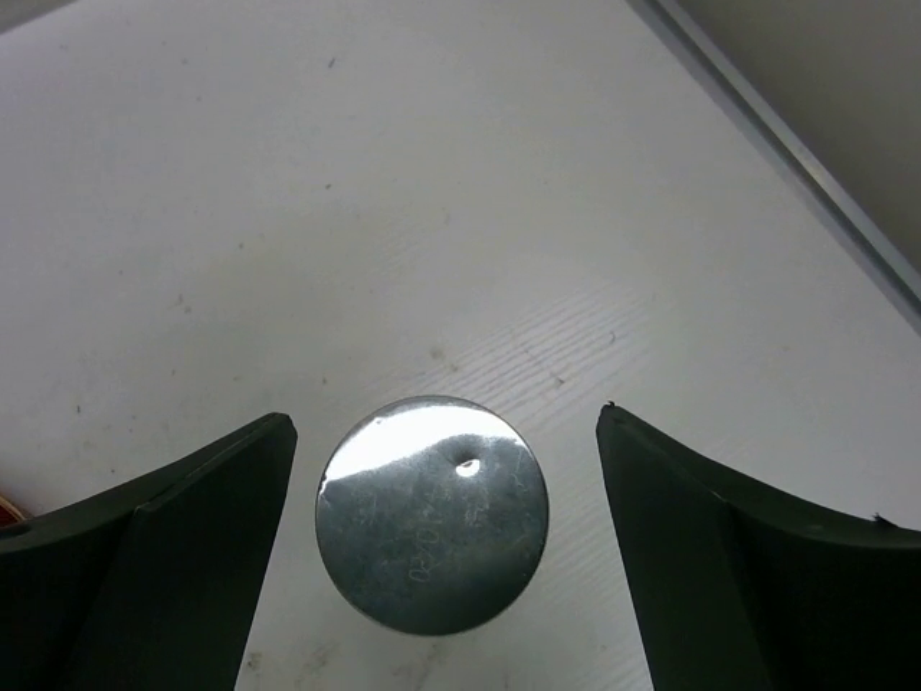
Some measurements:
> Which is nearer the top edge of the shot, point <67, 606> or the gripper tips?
the gripper tips
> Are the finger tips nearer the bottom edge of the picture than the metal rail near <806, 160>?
yes
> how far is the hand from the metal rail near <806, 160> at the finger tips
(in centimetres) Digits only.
31.1
